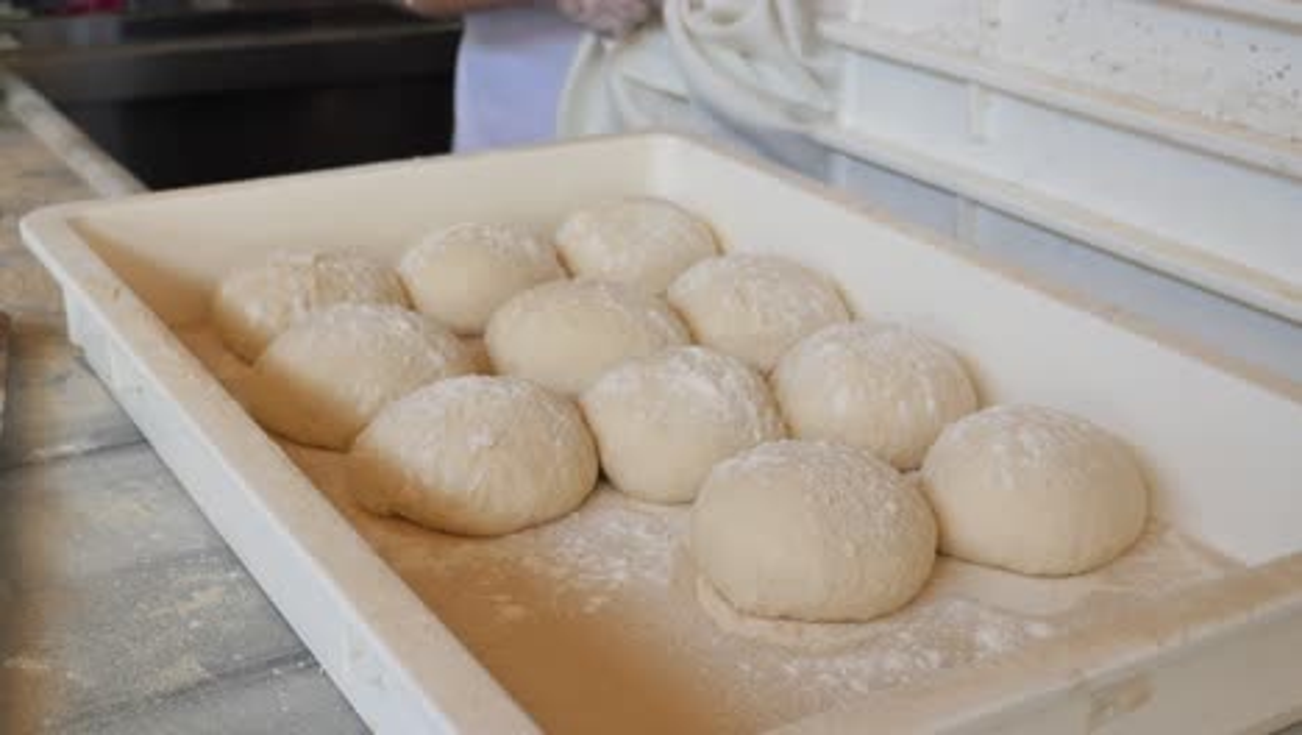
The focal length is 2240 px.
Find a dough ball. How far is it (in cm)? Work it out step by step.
Location: (477, 457)
Edges: (351, 463), (593, 452)
Span in the image = sqrt((593 - 351)^2 + (463 - 452)^2) = 242 px
Actual span ≈ 11.5 cm
Distance = focal length * actual span / span in the image = 2240 * 11.5 / 242 = 106.4 cm
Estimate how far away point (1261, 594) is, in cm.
84.6
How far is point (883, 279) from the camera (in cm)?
121.1
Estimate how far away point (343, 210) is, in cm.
129.2
